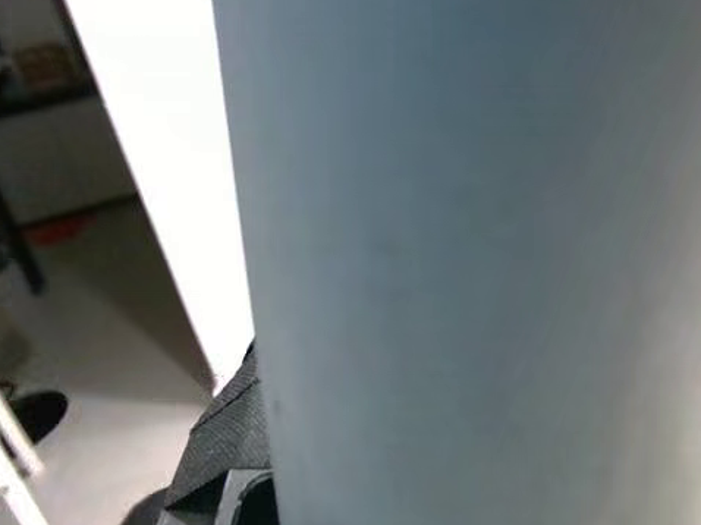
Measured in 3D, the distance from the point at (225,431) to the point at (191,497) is one centimetre.
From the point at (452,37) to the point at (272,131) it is two centimetres.
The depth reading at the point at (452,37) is four centimetres.
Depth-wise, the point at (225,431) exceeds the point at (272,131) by three centimetres.
